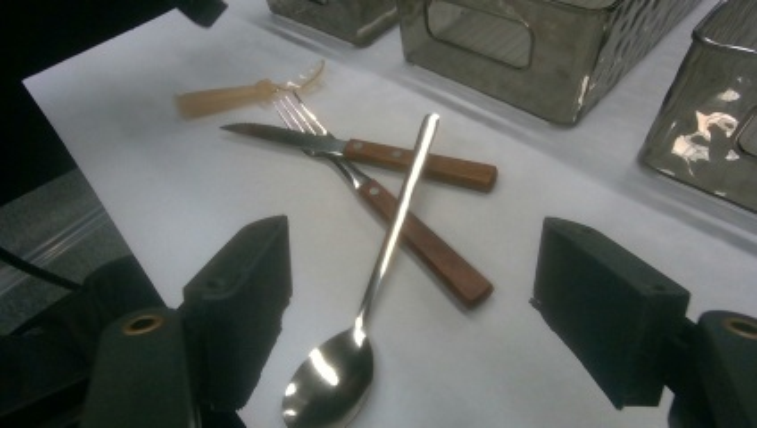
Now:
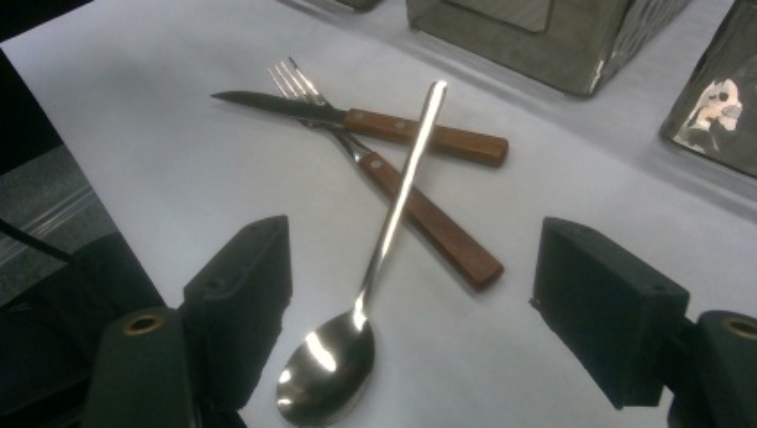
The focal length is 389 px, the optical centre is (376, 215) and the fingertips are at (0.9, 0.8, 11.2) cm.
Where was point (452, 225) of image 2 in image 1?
[445, 247]
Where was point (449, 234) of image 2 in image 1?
[442, 256]
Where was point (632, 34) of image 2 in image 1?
[609, 68]
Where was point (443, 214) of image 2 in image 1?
[437, 237]
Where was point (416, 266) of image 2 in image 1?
[412, 286]
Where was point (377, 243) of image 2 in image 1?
[376, 264]
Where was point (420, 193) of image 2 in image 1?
[415, 217]
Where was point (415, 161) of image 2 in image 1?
[411, 186]
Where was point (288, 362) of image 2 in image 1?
[293, 377]
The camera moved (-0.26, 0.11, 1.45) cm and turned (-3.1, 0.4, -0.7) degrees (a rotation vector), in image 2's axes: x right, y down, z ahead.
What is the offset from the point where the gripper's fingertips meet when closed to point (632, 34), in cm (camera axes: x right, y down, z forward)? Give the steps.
In image 1: (609, 68)
Lens distortion: small
Corrected for the turn = (609, 68) rotated by (3.1, -0.4, 0.7) degrees = (612, 47)
Parallax in x = 612 - 632 = -20 px
Pixels from centre = 612 - 376 = 236 px
Depth = (focal length × move right - pixels from centre × move ahead) / parallax = (389 × (-0.26) - 236 × 1.45) / (-20) = (-101.14 - 342.2) / (-20) = -443.34 / (-20) = 22.2 cm
Right of the camera ≈ 14.8 cm
Down from the camera ≈ -10.4 cm
From the fingertips = (right, down, depth) - fingertips = (14.8, -10.4, 22.2) - (0.9, 0.8, 11.2) = (13.9, -11.2, 11.0) cm
If I closed now, would that point be between the fingertips? no
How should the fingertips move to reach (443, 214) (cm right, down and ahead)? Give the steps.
In image 1: (437, 237)
Lens distortion: small
Corrected for the turn = (437, 237) rotated by (3.1, -0.4, 0.7) degrees = (434, 217)
Parallax in x = 434 - 443 = -9 px, too small to triangulate
Depth by eye ≈ 18.8 cm
Right of the camera = (x - centre x) × depth / focal length = (443 - 376) × 18.8 / 389 = 3.2 cm
Down from the camera = (y - centre y) × depth / focal length = (214 - 215) × 18.8 / 389 = 0.0 cm
From the fingertips = (right, down, depth) - fingertips = (3.2, 0.0, 18.8) - (0.9, 0.8, 11.2) = (2.3, -0.8, 7.6) cm
If I closed now, would that point be between the fingertips? no
